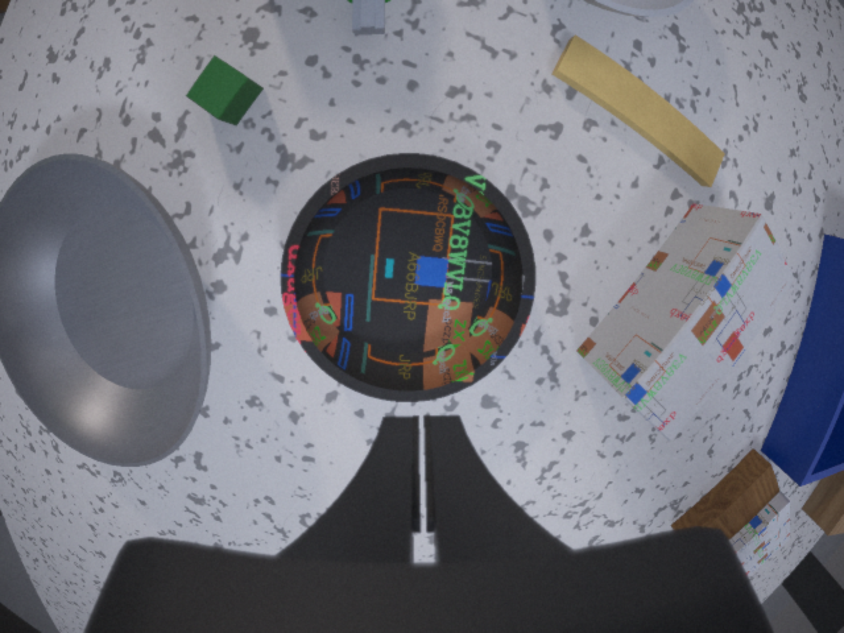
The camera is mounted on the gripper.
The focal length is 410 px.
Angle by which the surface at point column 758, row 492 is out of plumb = 90°
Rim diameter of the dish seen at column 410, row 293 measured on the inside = 3 inches
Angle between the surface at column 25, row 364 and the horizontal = 65°
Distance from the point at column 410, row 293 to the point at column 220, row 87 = 4 inches
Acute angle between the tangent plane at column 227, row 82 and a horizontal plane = 0°
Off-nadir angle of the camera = 18°
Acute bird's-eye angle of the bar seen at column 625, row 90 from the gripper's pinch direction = 27°
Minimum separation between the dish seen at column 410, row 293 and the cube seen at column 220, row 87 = 2 inches
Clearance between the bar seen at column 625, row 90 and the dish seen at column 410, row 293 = 2 inches
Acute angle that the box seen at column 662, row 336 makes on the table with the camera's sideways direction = 51°
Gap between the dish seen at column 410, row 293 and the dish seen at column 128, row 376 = 1 inch
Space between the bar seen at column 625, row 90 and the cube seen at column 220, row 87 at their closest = 4 inches
